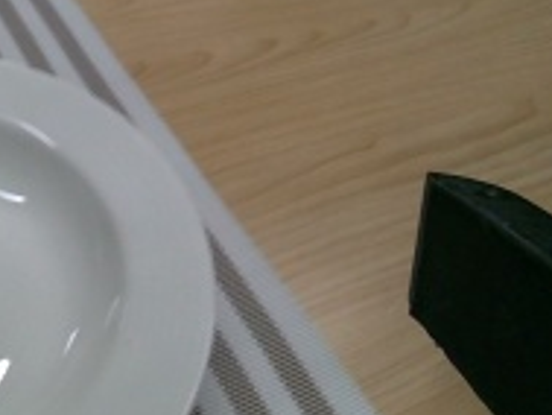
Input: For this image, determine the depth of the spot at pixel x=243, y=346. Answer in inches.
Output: 10 in
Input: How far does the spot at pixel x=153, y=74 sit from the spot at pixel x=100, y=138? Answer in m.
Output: 0.10 m
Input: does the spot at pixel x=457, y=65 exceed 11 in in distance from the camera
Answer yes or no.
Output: Yes
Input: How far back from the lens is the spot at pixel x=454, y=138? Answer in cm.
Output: 38 cm
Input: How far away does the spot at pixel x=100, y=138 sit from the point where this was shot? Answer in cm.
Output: 25 cm
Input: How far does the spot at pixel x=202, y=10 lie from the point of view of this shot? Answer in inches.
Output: 16 in
